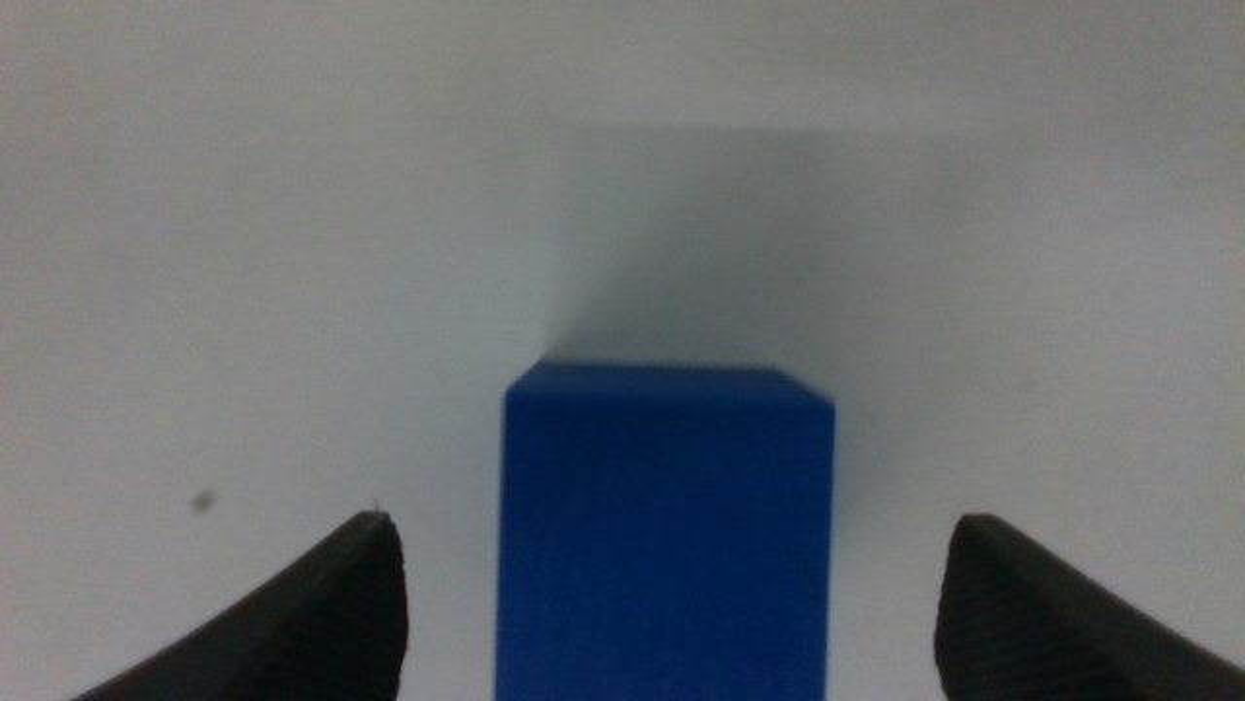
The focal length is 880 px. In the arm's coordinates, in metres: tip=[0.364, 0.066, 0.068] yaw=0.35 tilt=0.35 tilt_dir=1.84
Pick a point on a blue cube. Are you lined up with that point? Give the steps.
Blue cube: pixel (668, 526)
Spot straight below the gripper: (660, 581)
Gap right in the image ≈ 0.002 m
Gap up in the image ≈ 0.008 m
Image right, in the arm's axes = (cos(yaw), sin(yaw)) = (cos(0.35), sin(0.35)) = (0.939, 0.343)
Image up, in the arm's axes = (-sin(yaw), cos(yaw)) = (-0.343, 0.939)
Move = gap right × image right + gap up × image up = 0.002 × (0.939, 0.343) + 0.008 × (-0.343, 0.939) = (-0.001, 0.008) m
Target = tip + move = (0.364, 0.066) + (-0.001, 0.008) = (0.363, 0.074) m
Length of the move = √((-0.001)² + 0.008²) = 0.008 m
Lined up (within 0.02 m)? 0.008 < 0.02, so yes
